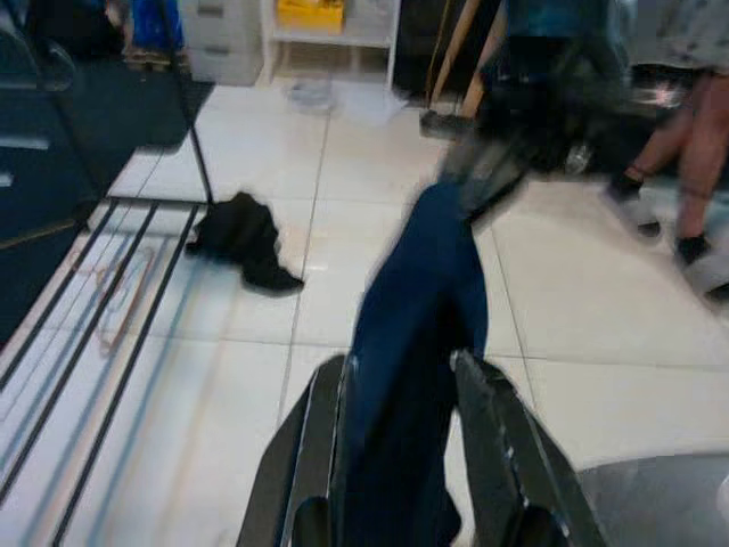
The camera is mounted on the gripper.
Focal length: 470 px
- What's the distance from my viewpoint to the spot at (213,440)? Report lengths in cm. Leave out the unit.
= 93.2
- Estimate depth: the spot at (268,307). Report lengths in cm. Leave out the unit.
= 117.6
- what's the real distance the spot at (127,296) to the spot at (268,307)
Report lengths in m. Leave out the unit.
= 0.353
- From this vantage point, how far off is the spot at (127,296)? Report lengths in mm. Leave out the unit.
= 1149
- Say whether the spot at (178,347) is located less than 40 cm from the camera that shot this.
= No.
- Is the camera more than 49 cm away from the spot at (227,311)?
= Yes.
